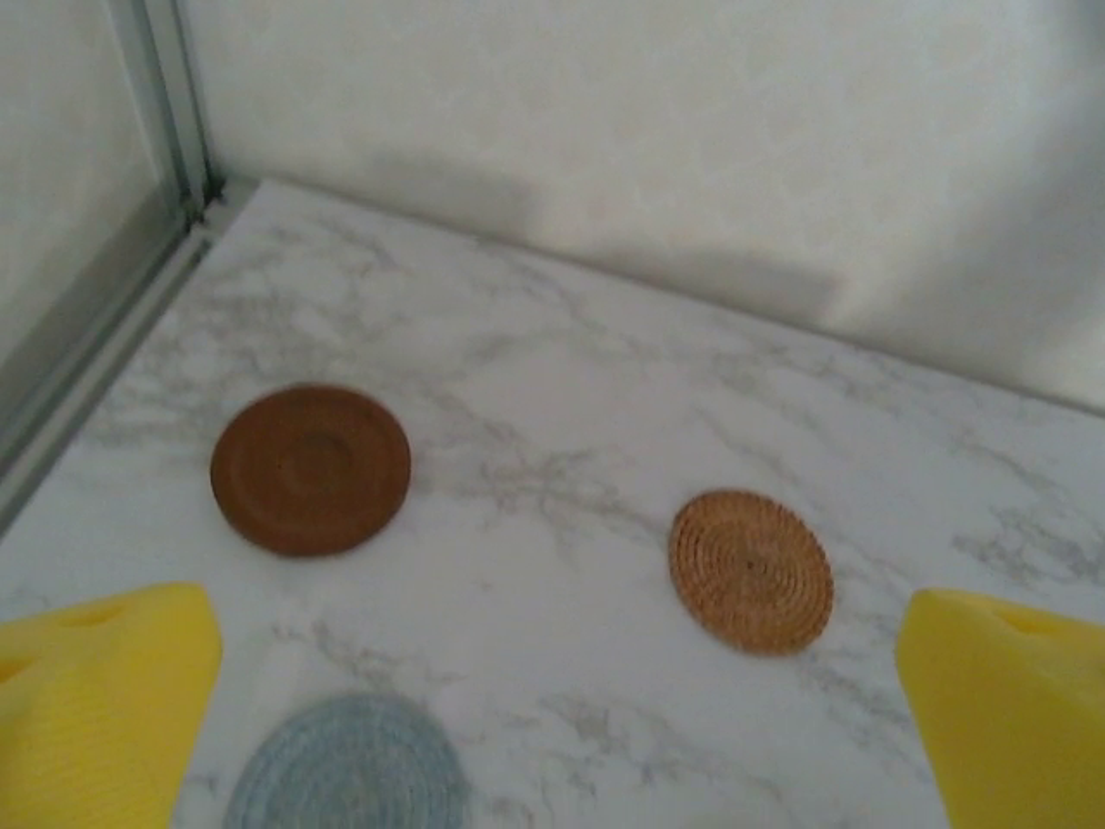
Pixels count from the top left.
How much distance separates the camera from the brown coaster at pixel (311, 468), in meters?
About 0.385 meters

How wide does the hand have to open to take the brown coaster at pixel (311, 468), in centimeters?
About 10.8 centimeters

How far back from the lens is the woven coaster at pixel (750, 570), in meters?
About 0.412 meters

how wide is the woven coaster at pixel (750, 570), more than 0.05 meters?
Yep

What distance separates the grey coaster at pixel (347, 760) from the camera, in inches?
About 12.2 inches

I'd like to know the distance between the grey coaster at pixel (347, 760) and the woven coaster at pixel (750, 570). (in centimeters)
About 24.7 centimeters

